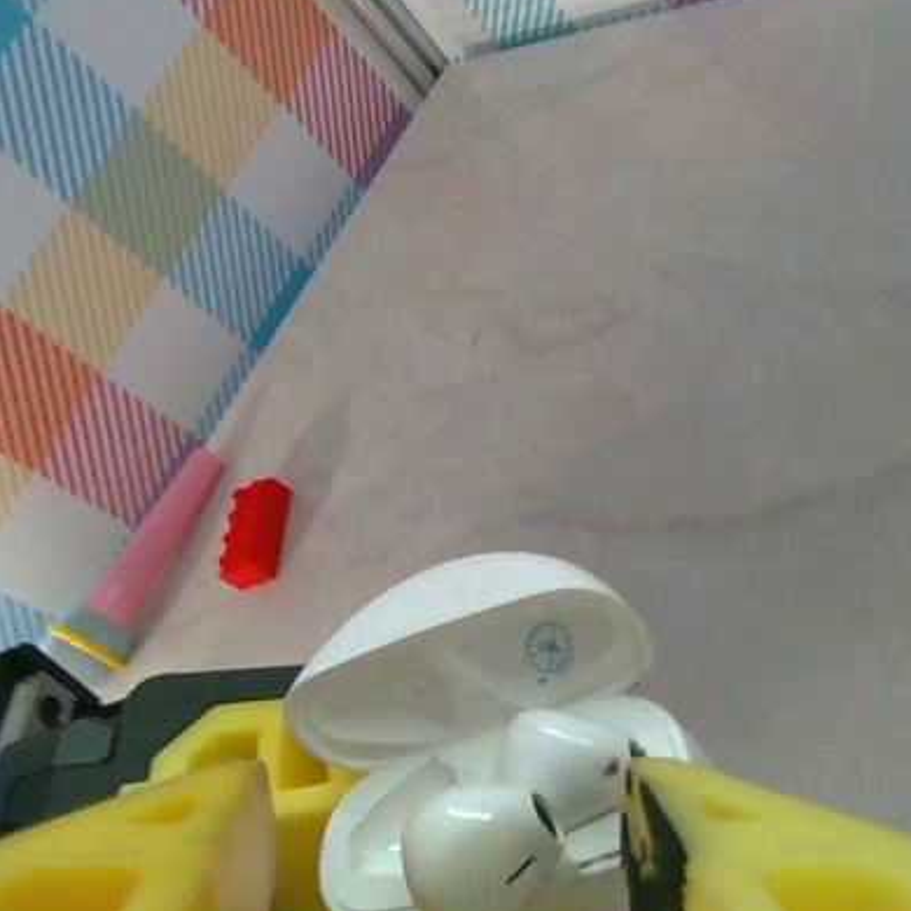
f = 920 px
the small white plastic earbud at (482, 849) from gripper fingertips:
0.7 centimeters
